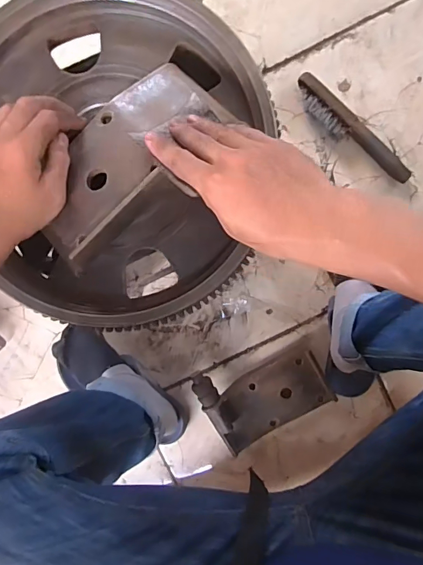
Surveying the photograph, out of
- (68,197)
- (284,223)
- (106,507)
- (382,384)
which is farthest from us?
(382,384)

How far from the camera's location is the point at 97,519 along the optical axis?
13.45 inches

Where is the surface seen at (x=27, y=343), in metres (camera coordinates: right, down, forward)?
(-0.325, 0.109, 0.759)

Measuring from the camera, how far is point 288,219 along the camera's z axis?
278 millimetres

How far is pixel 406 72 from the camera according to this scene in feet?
2.339

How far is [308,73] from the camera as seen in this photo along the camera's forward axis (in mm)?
696

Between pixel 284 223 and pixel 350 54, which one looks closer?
pixel 284 223

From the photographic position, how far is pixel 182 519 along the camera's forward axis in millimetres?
395

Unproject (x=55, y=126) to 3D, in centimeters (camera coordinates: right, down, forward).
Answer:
(-13.4, -13.4, 38.2)

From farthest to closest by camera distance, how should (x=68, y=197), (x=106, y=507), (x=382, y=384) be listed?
(x=382, y=384)
(x=68, y=197)
(x=106, y=507)

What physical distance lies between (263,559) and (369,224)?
340mm

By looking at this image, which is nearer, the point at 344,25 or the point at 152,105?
the point at 152,105

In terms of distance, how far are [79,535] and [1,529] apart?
5.9cm

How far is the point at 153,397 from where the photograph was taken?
2.140ft

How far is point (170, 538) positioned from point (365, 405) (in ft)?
1.483

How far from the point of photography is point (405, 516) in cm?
37.3

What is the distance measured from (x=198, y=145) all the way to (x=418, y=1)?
0.628 meters

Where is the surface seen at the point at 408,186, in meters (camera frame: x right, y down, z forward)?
(0.327, -0.159, 0.705)

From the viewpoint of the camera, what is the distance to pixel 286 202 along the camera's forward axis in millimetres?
279

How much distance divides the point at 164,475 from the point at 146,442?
0.195 meters

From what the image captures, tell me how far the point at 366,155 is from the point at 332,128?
0.074 meters

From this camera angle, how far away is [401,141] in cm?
71.6

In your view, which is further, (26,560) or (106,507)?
(106,507)
